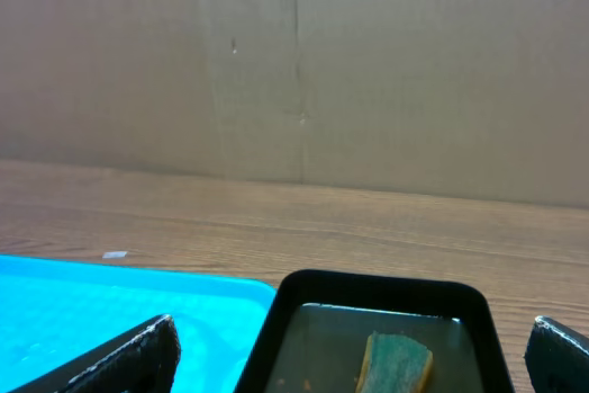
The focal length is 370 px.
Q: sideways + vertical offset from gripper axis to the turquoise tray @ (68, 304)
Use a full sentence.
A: The sideways and vertical offset from the gripper's axis to the turquoise tray @ (68, 304) is 0.285 m left and 0.173 m down.
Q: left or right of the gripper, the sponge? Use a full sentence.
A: Compared with the jaws, the sponge is off to the right.
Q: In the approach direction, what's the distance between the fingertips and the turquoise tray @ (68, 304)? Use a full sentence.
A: Moving straight along its axis, the tool tip reaches the level of the turquoise tray after 0.213 m.
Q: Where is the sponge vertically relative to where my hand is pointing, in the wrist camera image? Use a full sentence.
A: The vertical component of the sponge's offset from the gripper axis, in the wrist image, is 0.146 m down.
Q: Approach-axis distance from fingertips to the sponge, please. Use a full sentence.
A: Only counting the approach direction, the sponge is forward of the fingertip plane by 0.122 m.
